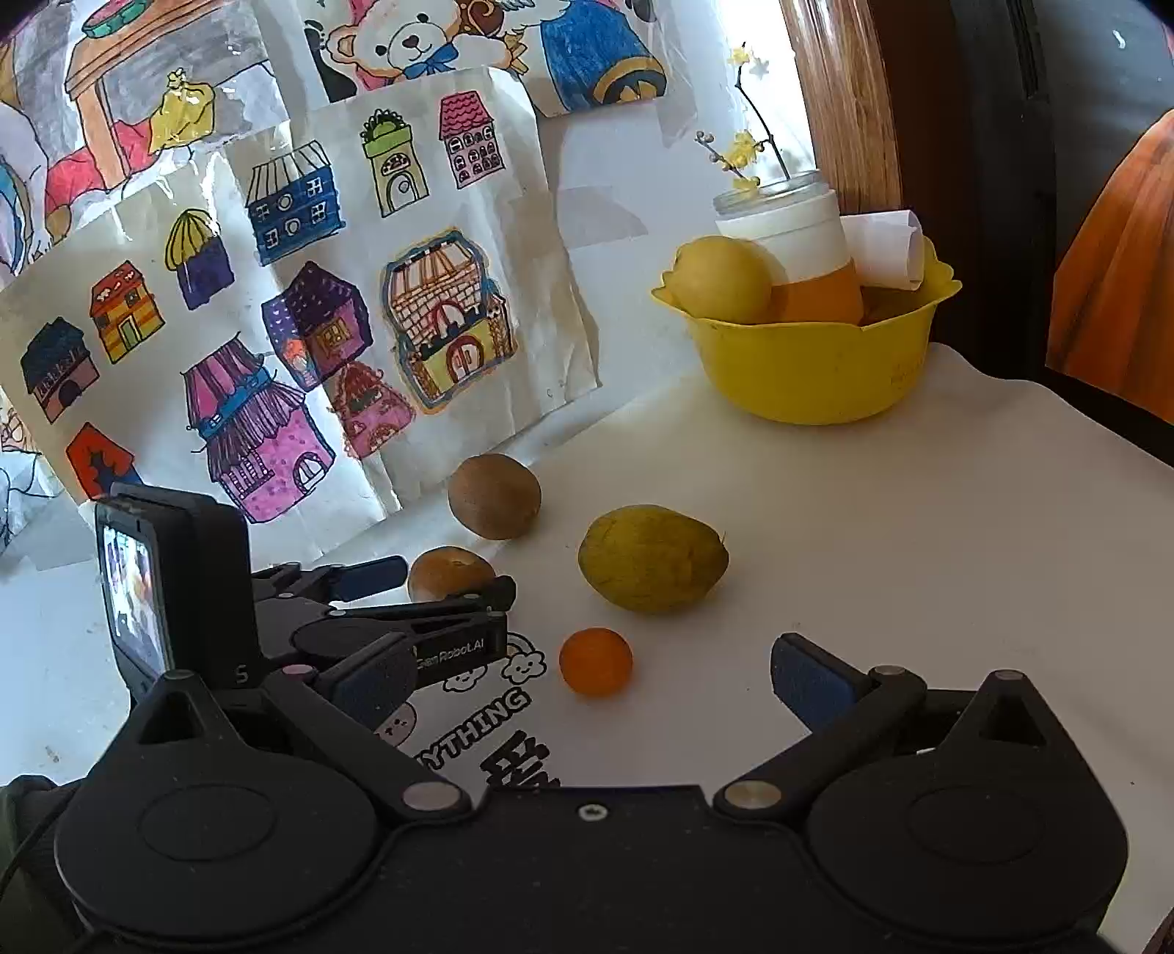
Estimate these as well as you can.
Going from the top of the image toward the bottom, which do you get to later: the yellow fruit @ (719,279) or the dull yellow-green lumpy lemon-like fruit @ (646,558)? Format: JSON
Answer:
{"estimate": "the dull yellow-green lumpy lemon-like fruit"}
To crop this photo so the brown kiwi-like fruit @ (495,494) is cut out but the yellow fruit @ (719,279) stays in, which side should be trimmed: right or left? Format: JSON
Answer:
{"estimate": "left"}
